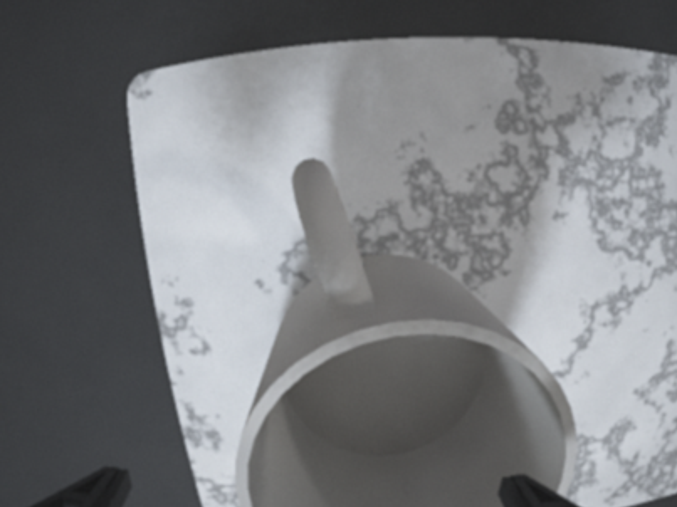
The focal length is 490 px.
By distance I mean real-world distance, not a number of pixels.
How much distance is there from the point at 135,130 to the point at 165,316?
0.234ft

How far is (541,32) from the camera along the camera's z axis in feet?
0.523

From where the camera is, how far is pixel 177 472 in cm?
18.9

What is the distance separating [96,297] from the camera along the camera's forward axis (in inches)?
6.90

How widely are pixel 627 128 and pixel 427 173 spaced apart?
8.5cm

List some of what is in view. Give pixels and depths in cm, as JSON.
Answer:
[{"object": "mug", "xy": [392, 422], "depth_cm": 18.0}]

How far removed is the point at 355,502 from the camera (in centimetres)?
15.0

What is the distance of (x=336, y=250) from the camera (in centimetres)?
10.3

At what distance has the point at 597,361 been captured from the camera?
0.180 metres

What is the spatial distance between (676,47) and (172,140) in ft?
0.673

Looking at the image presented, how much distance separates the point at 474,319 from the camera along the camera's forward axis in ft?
0.335

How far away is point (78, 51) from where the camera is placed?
0.159m

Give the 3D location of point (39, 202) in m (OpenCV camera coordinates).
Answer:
(-0.118, -0.023, 0.169)

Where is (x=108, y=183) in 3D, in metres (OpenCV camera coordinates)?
(-0.086, -0.028, 0.168)

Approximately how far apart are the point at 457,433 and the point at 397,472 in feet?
0.091
